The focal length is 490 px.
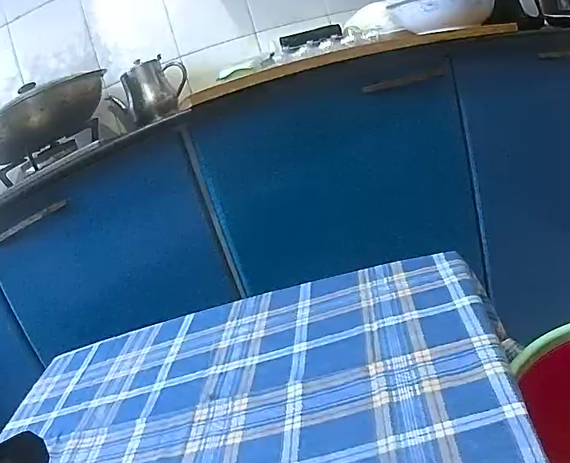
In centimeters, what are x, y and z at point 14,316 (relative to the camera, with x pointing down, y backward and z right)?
(11.2, -73.6, -46.3)

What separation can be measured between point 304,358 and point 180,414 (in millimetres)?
122

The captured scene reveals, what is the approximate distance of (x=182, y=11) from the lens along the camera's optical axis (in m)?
1.16

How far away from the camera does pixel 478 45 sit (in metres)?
0.81

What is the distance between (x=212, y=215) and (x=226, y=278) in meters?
0.11

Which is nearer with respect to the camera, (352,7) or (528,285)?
(528,285)

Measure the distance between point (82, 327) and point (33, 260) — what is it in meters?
0.14

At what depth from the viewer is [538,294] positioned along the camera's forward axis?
98.1 cm

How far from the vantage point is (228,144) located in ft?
2.50

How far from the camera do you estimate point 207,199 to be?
0.78m

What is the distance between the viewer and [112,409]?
0.45 meters

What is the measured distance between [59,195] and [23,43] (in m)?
0.66

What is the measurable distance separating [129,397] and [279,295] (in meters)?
0.20

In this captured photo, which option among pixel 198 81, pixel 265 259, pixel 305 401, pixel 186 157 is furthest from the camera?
pixel 198 81

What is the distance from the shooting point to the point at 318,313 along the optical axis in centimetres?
49.0

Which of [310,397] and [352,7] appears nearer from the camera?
[310,397]

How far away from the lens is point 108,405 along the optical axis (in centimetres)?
46.2

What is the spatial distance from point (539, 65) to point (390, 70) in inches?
12.77

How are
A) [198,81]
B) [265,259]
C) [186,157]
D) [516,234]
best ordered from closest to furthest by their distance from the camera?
[186,157] < [265,259] < [516,234] < [198,81]

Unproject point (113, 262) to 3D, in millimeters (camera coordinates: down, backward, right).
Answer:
(38, -762, -277)

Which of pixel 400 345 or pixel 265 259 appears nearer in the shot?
pixel 400 345

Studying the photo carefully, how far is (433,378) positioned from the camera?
12.99 inches

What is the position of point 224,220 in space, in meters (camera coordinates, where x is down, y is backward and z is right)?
(-0.019, -0.789, -0.097)
